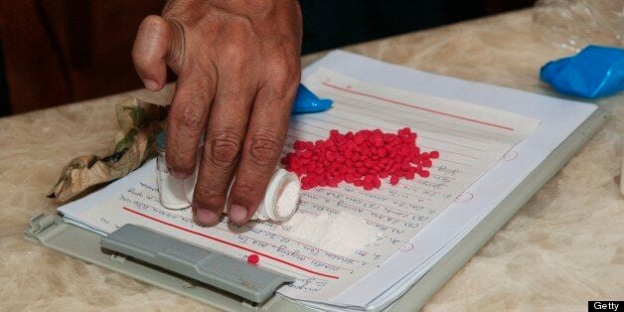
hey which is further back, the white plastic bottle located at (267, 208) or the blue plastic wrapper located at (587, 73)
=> The blue plastic wrapper
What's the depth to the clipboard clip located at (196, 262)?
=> Around 0.718 m
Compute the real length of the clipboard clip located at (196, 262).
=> Around 0.108 m
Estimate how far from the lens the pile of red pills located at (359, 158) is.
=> Around 0.852 m
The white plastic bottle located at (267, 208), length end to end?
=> Around 0.085 m
